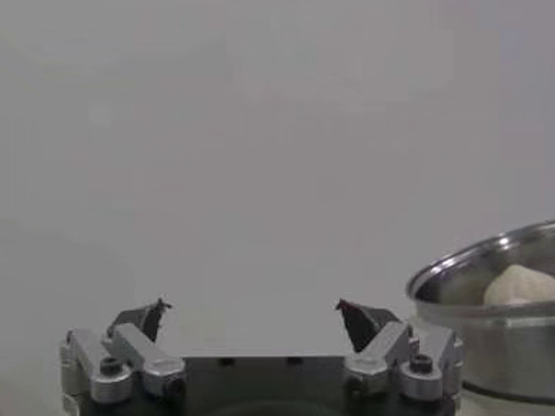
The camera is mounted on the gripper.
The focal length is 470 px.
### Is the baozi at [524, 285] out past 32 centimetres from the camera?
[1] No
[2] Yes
[2]

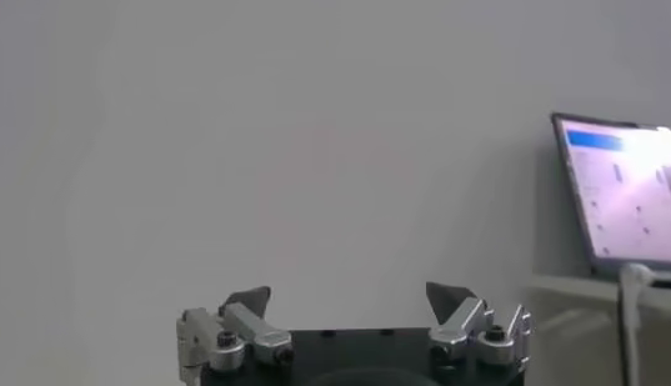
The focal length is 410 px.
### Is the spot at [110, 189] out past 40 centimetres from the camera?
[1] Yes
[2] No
[1]

